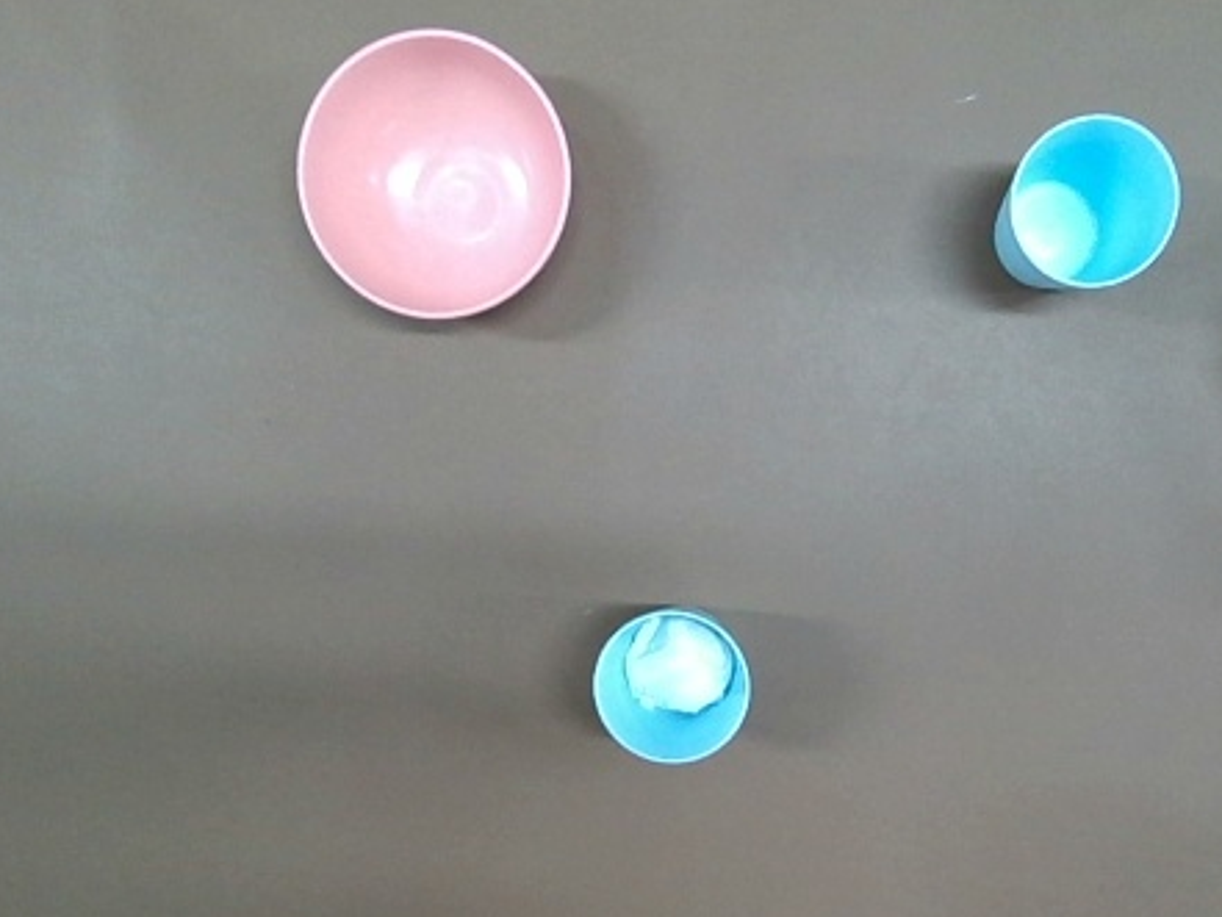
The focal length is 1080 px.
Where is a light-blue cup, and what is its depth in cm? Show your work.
Position in the image: (1087, 214)
Endpoints: (1087, 114), (1087, 286)
Size in pixels = 286 - 114 = 172 px
Physical size ≈ 8.3 cm
Depth = focal length × physical size / size in pixels = 1080 × 8.3 / 172 = 52.1 cm
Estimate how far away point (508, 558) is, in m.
0.597
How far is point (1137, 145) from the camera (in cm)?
49.9
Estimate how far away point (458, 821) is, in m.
0.623
